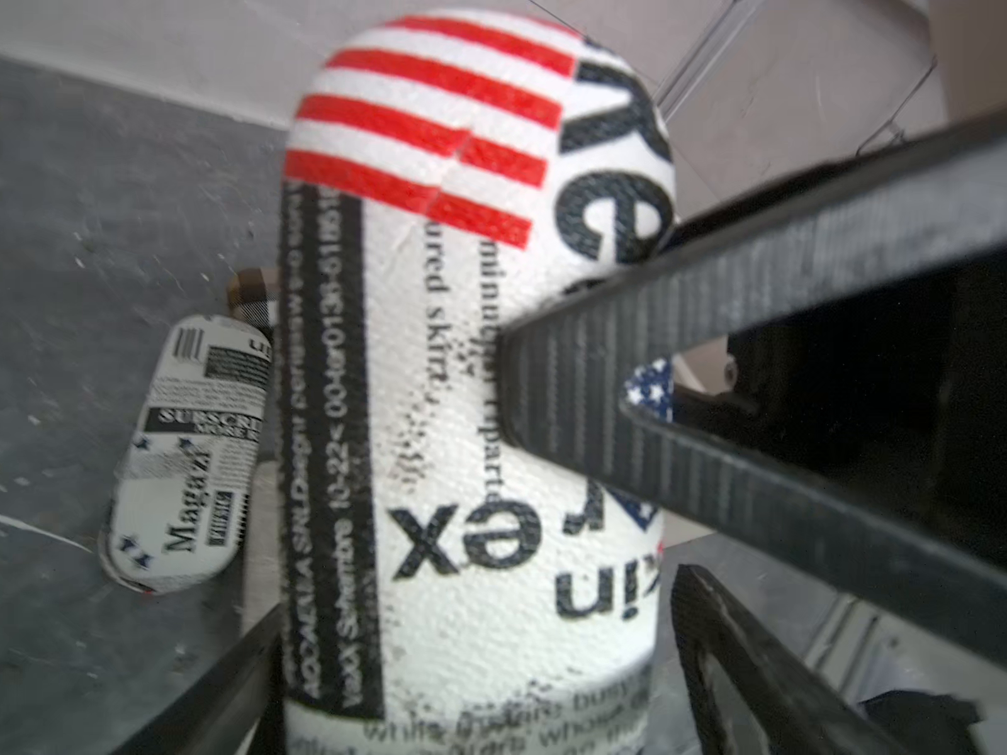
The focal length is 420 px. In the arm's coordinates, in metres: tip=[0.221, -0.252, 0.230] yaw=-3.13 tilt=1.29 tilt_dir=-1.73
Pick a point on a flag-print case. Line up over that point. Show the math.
Flag-print case: at (457, 458)
Going straight down, the gripper lands at: (505, 599)
Offset right in the image ≈ -0.032 m
Offset up in the image ≈ 0.001 m
Image right, in the arm's axes = (cos(yaw), sin(yaw)) = (cos(-3.13), sin(-3.13)) = (-1.000, -0.012)
Image up, in the arm's axes = (-sin(yaw), cos(yaw)) = (0.012, -1.000)
Move = offset right · image right + offset up · image up = -0.032 · (-1.000, -0.012) + 0.001 · (0.012, -1.000) = (0.032, -0.001) m
Goal = tip + move = (0.221, -0.252) + (0.032, -0.001) = (0.253, -0.253) m
Distance to move = √(0.032² + (-0.001)²) = 0.032 m
Lined up before the move (within 0.02 m)? 0.032 ≥ 0.02, so no
